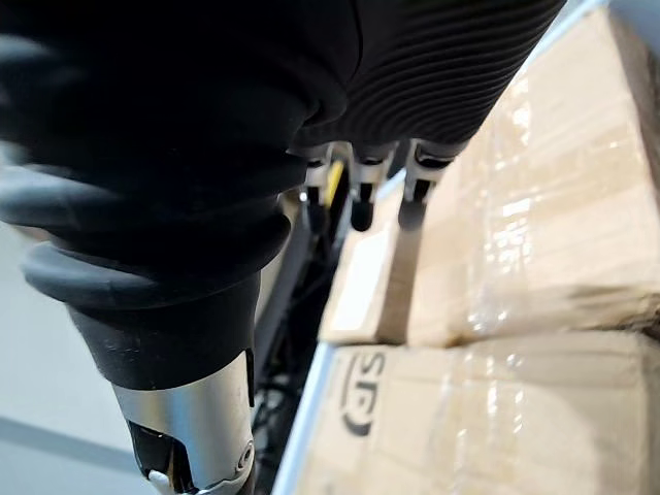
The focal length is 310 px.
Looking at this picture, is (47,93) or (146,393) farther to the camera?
(146,393)

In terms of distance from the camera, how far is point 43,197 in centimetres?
4.6

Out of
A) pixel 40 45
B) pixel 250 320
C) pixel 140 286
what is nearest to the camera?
pixel 40 45

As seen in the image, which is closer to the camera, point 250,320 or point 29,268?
point 29,268

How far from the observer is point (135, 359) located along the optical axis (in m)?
0.069

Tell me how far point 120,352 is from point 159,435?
0.100 ft

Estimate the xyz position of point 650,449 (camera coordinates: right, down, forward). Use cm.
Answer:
(16.9, 9.7, 15.6)

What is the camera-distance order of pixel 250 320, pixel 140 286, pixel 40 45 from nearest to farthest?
pixel 40 45
pixel 140 286
pixel 250 320

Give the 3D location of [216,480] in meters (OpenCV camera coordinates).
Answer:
(-0.033, 0.067, 0.096)

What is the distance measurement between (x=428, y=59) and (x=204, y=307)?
0.069 metres

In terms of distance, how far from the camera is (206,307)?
69 mm

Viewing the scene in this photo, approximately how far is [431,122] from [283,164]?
45 millimetres

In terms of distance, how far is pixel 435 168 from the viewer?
0.122 m

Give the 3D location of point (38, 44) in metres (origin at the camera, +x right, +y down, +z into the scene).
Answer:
(-0.034, -0.026, 0.036)

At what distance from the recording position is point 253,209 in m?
0.063

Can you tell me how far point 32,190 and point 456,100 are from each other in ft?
0.279

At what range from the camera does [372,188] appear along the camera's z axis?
164 millimetres

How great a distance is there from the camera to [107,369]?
7.1cm

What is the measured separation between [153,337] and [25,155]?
0.130 feet

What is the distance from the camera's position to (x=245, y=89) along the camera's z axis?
47 millimetres

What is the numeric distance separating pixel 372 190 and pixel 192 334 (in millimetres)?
123

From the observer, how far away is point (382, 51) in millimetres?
58

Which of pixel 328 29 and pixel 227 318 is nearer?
pixel 328 29
